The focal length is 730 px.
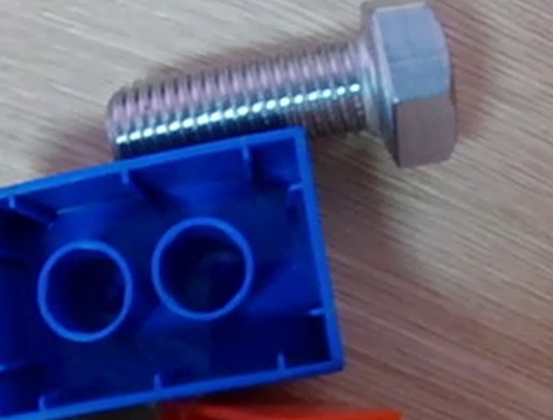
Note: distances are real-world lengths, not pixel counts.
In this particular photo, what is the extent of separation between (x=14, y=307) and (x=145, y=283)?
0.02 m

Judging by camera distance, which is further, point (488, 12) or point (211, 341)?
point (488, 12)

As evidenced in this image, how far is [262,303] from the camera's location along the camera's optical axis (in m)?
0.09

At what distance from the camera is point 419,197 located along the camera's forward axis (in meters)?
0.12

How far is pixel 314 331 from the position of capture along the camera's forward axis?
9.3 centimetres

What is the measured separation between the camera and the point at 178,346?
0.09 meters

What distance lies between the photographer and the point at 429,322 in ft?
0.37

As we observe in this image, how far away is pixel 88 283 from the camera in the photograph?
0.10 metres

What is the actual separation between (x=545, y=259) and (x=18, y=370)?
83mm

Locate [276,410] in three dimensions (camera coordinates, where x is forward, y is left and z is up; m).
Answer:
(0.085, 0.000, -0.024)

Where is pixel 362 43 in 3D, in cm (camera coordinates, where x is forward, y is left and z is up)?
(10.1, -1.2, 2.4)

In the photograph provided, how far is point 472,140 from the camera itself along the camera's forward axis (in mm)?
117

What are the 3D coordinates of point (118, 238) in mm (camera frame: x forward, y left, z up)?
(98, 22, -4)

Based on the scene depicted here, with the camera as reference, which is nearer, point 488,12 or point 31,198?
point 31,198

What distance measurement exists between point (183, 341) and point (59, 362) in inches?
0.69

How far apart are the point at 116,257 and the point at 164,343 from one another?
1.3 centimetres

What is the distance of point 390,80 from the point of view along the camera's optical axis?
0.10 m

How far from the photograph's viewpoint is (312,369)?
8.9cm

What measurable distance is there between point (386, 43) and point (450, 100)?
0.01m

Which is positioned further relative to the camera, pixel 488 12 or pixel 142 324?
pixel 488 12
